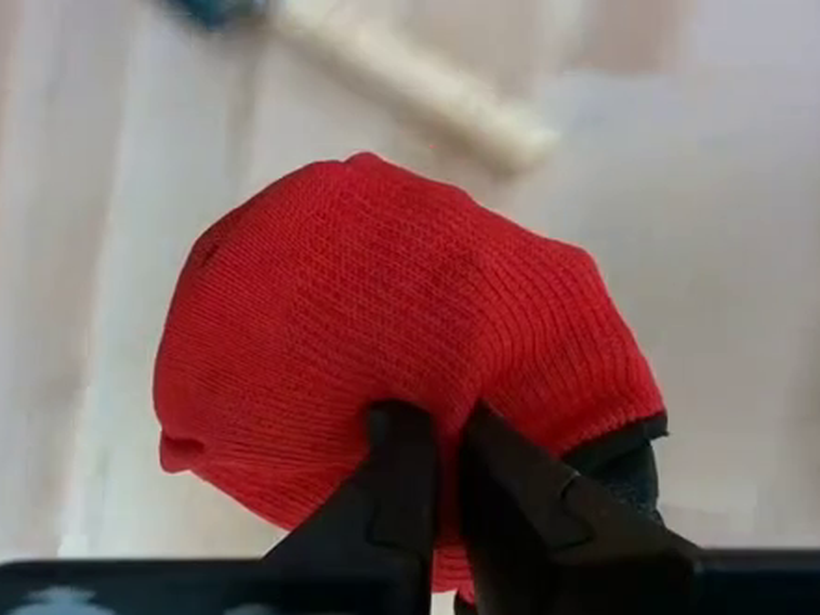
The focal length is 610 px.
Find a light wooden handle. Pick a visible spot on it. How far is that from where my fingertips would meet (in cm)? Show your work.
Where the fingertips would meet: pixel (455, 433), depth ~ 10.9 cm
Light wooden handle: pixel (423, 84), depth ~ 19.1 cm
Forward = object depth - fingertip depth = 19.1 - 10.9 = 8.2 cm
Right of the fingertips ~ -0.2 cm
Down from the fingertips ~ -9.6 cm
Distance = sqrt(forward**2 + right**2 + down**2) = sqrt(8.2**2 + (-0.2)**2 + (-9.6)**2) = 12.6 cm
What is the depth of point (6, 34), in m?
0.209
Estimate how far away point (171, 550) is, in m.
0.195
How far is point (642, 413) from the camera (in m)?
0.108
